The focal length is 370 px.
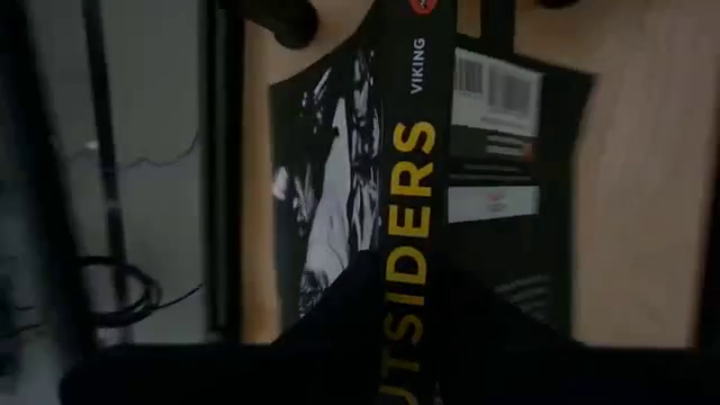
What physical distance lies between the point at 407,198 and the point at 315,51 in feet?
0.574

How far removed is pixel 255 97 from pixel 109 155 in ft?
3.964

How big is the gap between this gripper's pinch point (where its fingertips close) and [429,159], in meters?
0.042

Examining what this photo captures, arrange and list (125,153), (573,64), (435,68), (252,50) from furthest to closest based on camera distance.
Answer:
(125,153) → (252,50) → (573,64) → (435,68)

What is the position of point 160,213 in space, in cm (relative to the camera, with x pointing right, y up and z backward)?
(-64.6, -2.3, -115.5)

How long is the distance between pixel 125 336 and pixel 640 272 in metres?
1.566

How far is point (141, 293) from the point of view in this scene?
121.8 centimetres

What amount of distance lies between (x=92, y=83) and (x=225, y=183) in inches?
48.54

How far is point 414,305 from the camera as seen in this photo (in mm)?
81

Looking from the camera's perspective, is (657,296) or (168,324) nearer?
(657,296)

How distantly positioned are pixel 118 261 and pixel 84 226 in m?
0.179

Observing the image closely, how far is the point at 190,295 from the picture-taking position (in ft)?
3.859

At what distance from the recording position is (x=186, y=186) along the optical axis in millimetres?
1103

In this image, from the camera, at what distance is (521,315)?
2.67 inches

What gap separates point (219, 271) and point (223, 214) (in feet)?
0.140

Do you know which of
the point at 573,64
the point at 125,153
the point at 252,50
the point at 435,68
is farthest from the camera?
the point at 125,153

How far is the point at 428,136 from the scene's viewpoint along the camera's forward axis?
80 millimetres

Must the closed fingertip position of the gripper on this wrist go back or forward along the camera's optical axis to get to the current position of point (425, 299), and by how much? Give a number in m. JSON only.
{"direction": "back", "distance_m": 0.029}

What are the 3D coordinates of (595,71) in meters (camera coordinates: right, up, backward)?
(0.118, 0.068, -0.183)

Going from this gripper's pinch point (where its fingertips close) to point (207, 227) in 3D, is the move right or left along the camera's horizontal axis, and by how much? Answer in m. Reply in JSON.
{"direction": "left", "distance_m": 0.121}

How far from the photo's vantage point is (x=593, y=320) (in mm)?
208

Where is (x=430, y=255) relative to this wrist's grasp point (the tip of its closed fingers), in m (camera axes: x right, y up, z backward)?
(0.005, 0.008, 0.030)

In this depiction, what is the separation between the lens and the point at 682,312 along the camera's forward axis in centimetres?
19.5

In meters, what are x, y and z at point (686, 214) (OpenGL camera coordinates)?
(0.167, -0.004, -0.185)

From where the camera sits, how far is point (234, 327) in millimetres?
271

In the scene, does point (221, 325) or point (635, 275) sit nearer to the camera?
point (635, 275)
